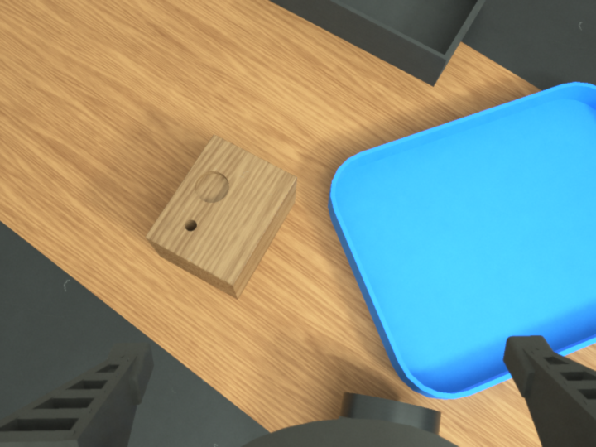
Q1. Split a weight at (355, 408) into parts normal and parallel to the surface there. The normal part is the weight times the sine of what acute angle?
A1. Roughly 38°

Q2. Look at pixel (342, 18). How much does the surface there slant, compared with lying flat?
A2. Roughly 90°

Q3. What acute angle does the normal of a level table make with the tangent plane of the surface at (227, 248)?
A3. Roughly 90°

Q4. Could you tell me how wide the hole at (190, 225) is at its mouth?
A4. Roughly 0.3 inches

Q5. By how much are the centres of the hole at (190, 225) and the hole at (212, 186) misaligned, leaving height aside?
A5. Roughly 1.2 inches

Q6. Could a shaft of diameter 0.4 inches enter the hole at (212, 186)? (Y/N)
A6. Y

